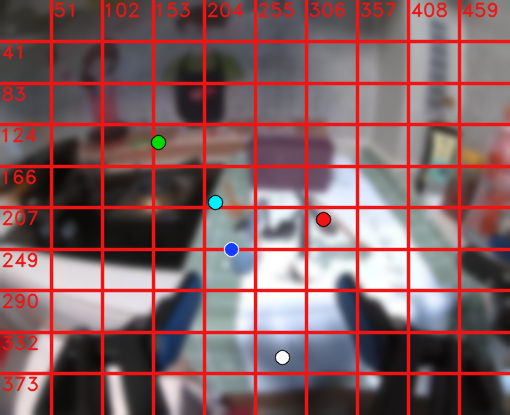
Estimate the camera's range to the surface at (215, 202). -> 47.9 cm
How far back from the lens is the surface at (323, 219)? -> 41.9 cm
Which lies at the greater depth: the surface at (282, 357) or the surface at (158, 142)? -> The surface at (158, 142)
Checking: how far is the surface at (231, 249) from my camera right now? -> 36.7 cm
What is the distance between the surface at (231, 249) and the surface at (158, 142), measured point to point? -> 55.6 cm
